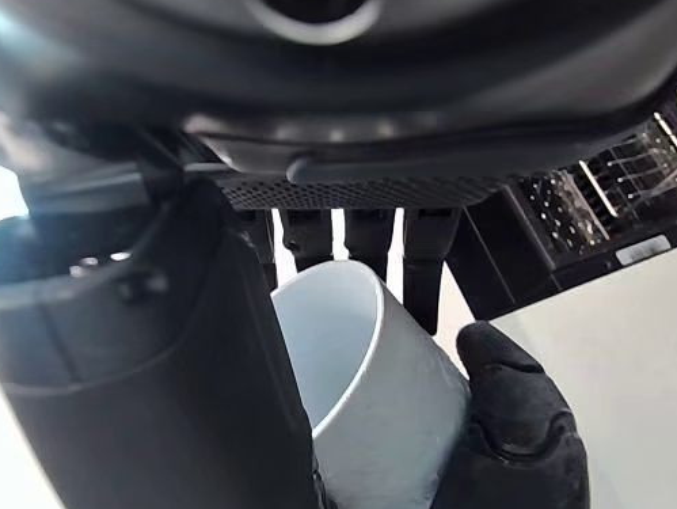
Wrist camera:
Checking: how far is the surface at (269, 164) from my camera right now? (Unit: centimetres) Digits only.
6.2
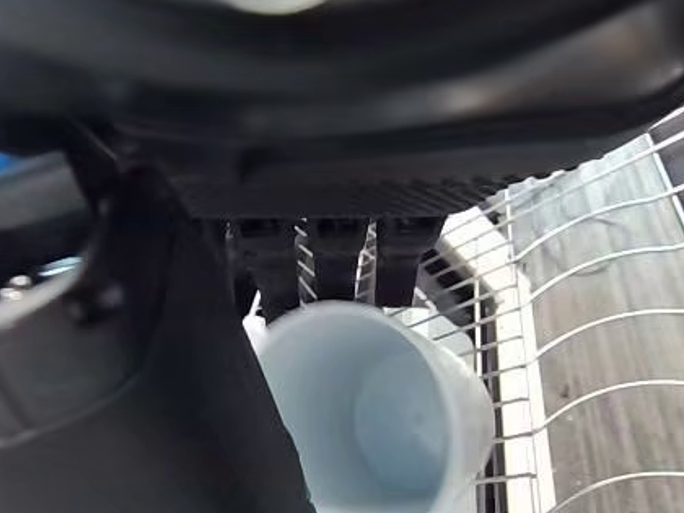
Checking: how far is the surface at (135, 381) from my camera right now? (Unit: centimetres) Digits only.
5.1
